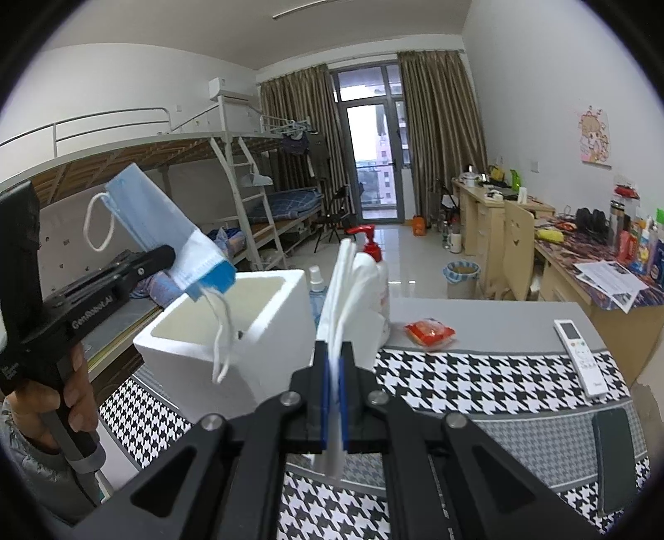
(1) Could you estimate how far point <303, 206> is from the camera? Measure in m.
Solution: 3.296 m.
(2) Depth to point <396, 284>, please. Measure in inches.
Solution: 85.2 in.
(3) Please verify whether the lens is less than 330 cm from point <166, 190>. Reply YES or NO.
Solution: YES.
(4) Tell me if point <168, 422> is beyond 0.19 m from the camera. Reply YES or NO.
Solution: YES.
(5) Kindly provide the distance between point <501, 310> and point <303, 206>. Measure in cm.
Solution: 314.6 cm.
